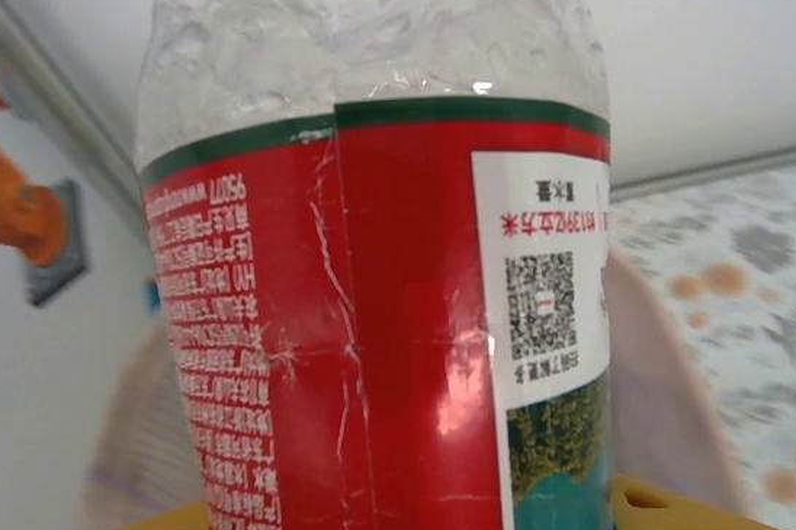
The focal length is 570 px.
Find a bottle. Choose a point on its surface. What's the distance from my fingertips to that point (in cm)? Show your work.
Where the fingertips would meet: pixel (436, 505), depth ≈ 9.3 cm
Bottle: pixel (371, 150), depth ≈ 5.1 cm
Forward = object depth - fingertip depth = 5.1 - 9.3 = -4.2 cm
Right of the fingertips ≈ -0.7 cm
Down from the fingertips ≈ -4.8 cm
Total distance = √(forward² + right² + down²) = √((-4.2)² + (-0.7)² + (-4.8)²) = 6.4 cm
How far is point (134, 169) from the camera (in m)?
0.55
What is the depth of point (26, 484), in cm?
36.5
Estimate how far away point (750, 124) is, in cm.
65.0
